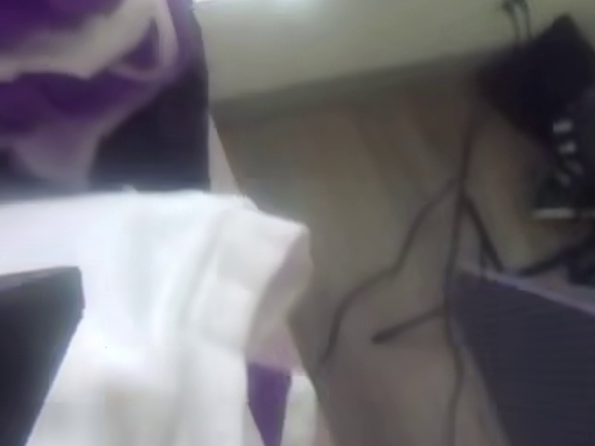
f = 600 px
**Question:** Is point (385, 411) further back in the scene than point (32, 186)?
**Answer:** Yes.

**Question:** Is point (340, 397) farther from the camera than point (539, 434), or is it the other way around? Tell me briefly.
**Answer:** I'd go with point (340, 397).

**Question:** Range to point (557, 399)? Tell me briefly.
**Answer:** It's roughly 0.08 m from the lens.

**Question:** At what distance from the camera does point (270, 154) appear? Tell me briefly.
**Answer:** It's about 1.40 m away.

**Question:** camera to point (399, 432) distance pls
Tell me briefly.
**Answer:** Close to 1.29 m.

